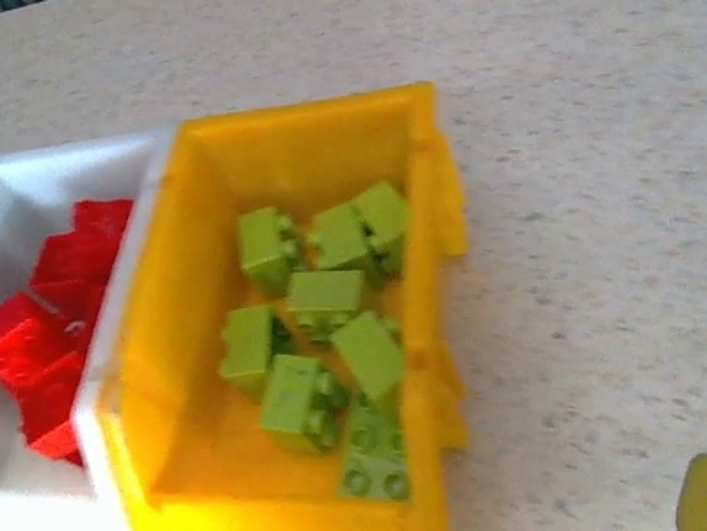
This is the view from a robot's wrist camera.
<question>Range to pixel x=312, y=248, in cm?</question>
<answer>33.9 centimetres</answer>
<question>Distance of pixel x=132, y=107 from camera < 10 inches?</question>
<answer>No</answer>
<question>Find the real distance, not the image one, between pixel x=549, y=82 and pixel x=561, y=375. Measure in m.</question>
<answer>0.162 metres</answer>
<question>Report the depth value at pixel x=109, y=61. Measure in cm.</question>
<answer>50.8 centimetres</answer>
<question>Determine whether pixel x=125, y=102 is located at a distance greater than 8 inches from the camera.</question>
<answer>Yes</answer>
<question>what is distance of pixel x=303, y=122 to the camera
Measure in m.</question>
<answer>0.296 metres</answer>
